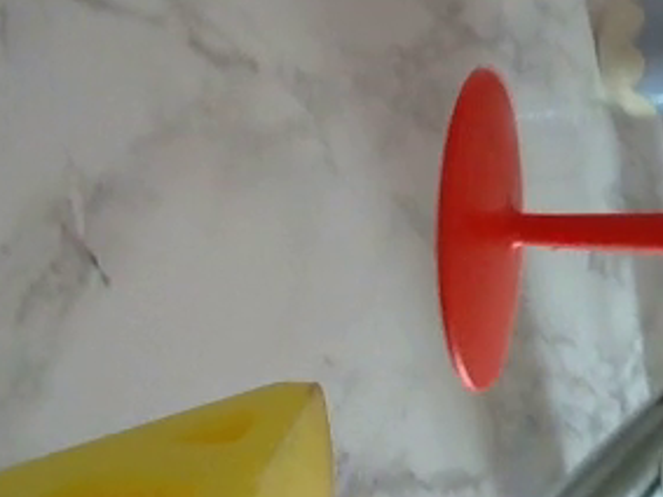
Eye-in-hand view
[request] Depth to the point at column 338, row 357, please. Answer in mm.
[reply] about 331mm
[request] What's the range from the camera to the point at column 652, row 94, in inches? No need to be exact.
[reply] about 21in
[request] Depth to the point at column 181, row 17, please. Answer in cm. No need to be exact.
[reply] about 28cm
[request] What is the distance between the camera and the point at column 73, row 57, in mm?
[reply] about 248mm
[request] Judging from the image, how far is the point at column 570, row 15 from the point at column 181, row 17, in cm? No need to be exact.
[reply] about 31cm
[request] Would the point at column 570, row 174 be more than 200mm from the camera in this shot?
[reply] yes
